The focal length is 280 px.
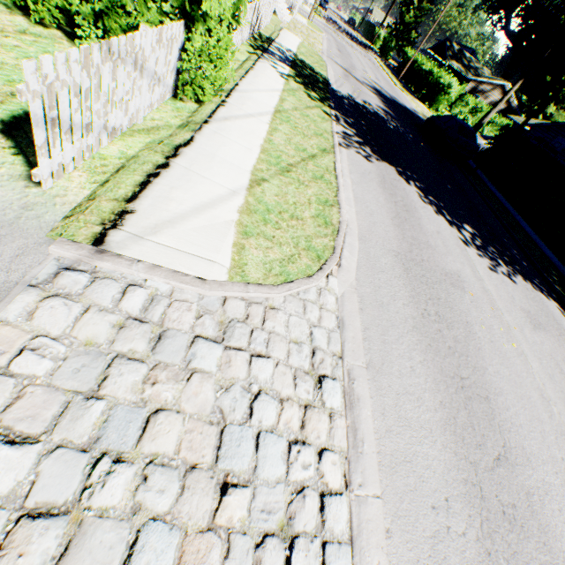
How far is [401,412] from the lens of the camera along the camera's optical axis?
11.3 ft

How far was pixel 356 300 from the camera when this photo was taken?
4406mm

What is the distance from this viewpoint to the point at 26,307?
2354 millimetres

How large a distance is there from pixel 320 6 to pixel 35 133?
79823 millimetres

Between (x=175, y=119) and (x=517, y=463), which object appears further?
(x=175, y=119)

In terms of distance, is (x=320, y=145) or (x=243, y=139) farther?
(x=320, y=145)

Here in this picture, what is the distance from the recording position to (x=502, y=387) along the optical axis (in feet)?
15.7

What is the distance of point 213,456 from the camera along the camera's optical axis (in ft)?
7.44

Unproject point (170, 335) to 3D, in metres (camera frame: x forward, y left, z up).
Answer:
(2.72, 1.07, -0.51)

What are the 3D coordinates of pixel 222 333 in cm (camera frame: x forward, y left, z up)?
(298, 63, -53)

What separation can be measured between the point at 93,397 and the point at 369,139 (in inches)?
470

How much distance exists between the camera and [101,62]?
314 cm

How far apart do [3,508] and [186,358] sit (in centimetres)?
137

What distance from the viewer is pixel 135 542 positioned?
5.88 feet

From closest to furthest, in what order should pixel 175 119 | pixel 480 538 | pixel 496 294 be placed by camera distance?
pixel 480 538
pixel 175 119
pixel 496 294

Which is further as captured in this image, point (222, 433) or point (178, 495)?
point (222, 433)

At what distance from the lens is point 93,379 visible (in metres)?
2.24

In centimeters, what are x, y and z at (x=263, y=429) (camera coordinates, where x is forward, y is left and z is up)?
(258, 17, -134)

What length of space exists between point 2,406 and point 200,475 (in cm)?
145

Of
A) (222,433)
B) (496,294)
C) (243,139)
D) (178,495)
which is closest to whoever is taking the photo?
(178,495)

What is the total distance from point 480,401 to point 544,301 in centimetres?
675

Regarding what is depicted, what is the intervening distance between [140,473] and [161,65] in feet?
18.6

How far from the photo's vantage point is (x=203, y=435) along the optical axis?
2322 mm
